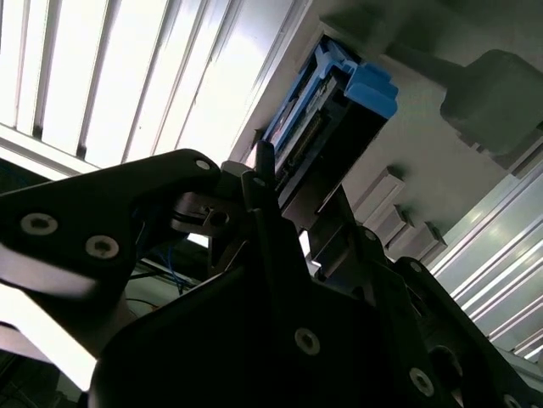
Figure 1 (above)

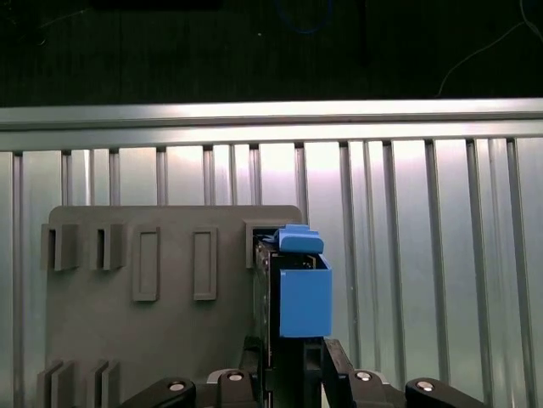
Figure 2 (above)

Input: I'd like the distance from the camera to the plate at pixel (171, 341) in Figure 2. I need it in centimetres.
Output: 27.2cm
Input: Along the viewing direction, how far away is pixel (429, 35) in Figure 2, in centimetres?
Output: 115.2cm
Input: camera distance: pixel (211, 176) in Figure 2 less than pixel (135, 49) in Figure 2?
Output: yes
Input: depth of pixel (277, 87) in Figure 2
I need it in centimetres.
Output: 110.0cm
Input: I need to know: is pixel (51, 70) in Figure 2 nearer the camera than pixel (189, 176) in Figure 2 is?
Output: no
